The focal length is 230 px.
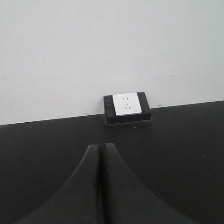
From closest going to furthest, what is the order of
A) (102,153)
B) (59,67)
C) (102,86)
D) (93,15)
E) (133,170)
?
(102,153)
(133,170)
(93,15)
(59,67)
(102,86)

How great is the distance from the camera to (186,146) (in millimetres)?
607

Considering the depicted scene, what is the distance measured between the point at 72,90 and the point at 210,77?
0.49 m

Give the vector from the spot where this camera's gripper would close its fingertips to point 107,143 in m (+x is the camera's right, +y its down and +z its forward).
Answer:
(-0.008, 0.063, 0.523)

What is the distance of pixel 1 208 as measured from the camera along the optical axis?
44.7 centimetres

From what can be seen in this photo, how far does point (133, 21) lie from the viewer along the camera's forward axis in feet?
2.34

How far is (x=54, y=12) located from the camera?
670mm

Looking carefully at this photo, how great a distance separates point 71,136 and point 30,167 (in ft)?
0.54

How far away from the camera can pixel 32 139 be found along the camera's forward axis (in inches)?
27.00

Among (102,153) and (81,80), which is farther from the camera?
(81,80)

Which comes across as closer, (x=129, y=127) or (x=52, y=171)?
(x=52, y=171)

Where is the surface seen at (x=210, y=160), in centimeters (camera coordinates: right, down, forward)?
(22.6, 11.1, 54.9)

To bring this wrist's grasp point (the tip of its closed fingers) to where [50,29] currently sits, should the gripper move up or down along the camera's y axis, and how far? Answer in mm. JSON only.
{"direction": "up", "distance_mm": 277}

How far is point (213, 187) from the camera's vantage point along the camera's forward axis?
1.538 ft

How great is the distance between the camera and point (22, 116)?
79.5cm

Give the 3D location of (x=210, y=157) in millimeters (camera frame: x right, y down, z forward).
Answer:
(229, 107, 559)

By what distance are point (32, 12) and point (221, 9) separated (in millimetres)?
584

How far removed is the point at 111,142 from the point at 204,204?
285mm

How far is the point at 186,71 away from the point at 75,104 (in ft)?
1.32

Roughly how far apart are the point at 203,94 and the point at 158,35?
280 mm

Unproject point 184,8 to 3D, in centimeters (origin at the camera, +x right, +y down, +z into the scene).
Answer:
(22.7, -32.2, 71.7)

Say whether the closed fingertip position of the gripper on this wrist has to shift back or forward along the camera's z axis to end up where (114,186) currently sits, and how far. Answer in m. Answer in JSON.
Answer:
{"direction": "back", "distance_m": 0.042}

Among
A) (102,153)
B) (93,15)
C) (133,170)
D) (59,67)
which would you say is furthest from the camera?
(59,67)

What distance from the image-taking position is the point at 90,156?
0.10 meters

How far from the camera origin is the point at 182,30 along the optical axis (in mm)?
745

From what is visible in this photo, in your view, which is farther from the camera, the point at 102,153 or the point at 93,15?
the point at 93,15

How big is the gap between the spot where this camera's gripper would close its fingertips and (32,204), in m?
0.40
